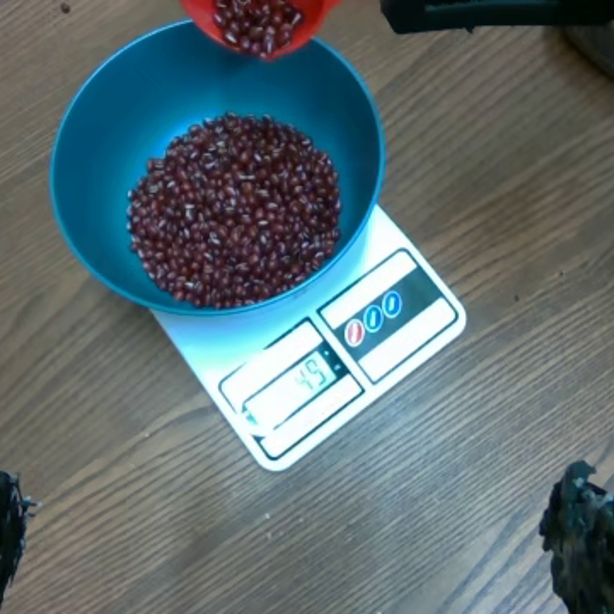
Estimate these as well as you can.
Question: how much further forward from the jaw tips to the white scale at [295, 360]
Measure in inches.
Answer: 8.3 in.

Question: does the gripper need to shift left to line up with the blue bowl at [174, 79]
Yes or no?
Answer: Yes.

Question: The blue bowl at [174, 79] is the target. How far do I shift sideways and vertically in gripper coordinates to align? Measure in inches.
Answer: Left by 2.7 in, then up by 2.0 in.

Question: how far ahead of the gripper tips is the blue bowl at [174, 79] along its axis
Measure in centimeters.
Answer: 27.8 cm.

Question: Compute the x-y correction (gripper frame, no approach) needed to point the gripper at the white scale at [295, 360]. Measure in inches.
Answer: Right by 0.1 in, then down by 3.9 in.

